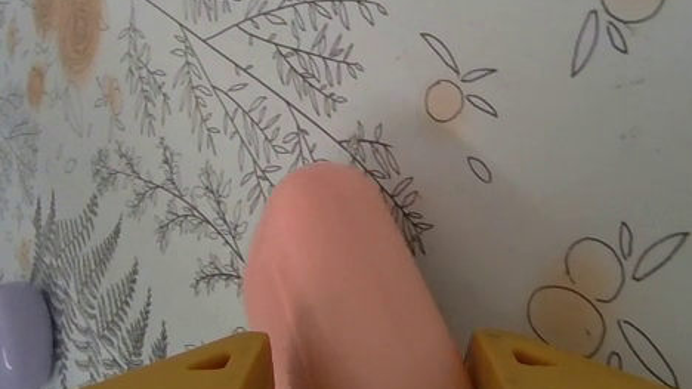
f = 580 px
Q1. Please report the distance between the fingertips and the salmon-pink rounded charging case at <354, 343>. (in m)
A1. 0.006 meters

